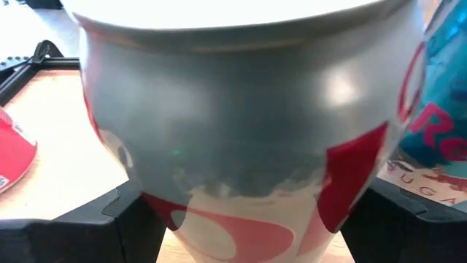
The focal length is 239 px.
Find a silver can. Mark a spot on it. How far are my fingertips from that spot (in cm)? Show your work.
Where the fingertips would meet: at (256, 172), depth ≈ 10.9 cm
Silver can: at (241, 125), depth ≈ 5.0 cm
Forward = object depth − fingertip depth = 5.0 − 10.9 = -5.9 cm
Right of the fingertips ≈ -0.9 cm
Down from the fingertips ≈ -2.0 cm
Distance = √(forward² + right² + down²) = √((-5.9)² + (-0.9)² + (-2.0)²) = 6.3 cm
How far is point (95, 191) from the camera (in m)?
0.17
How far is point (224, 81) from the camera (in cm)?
4.8
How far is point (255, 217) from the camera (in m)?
0.06
